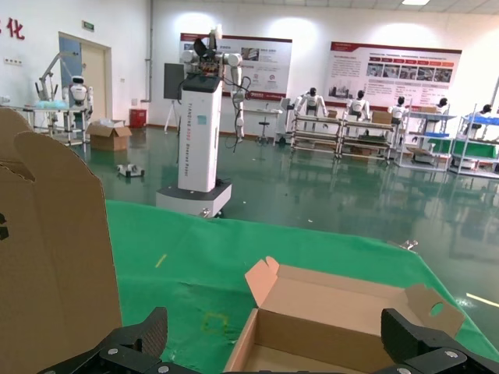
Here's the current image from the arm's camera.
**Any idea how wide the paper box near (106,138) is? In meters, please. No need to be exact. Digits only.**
0.35

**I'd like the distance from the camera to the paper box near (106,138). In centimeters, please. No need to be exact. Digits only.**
472

